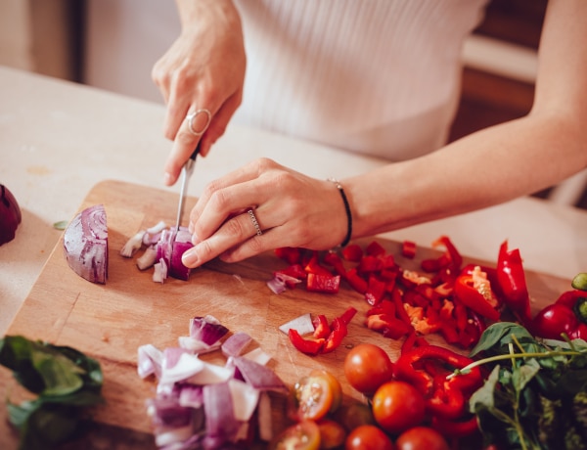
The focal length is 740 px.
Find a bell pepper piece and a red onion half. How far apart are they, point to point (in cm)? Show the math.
Bell pepper piece: at (437, 389), depth: about 58.5 cm
Red onion half: at (88, 245), depth: about 59.5 cm
Gap across the image: about 30.2 cm
Depth gap = 59.5 - 58.5 = 1.0 cm
Total distance = sqrt(gap across the image^2 + depth gap^2) = sqrt(30.2^2 + 1.0^2) = 30.2 cm
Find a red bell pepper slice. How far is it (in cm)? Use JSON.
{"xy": [514, 283], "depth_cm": 65.2}
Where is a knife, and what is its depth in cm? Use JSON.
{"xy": [184, 184], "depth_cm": 65.2}
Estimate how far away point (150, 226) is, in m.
0.663
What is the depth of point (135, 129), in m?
0.797
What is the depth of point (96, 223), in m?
0.613
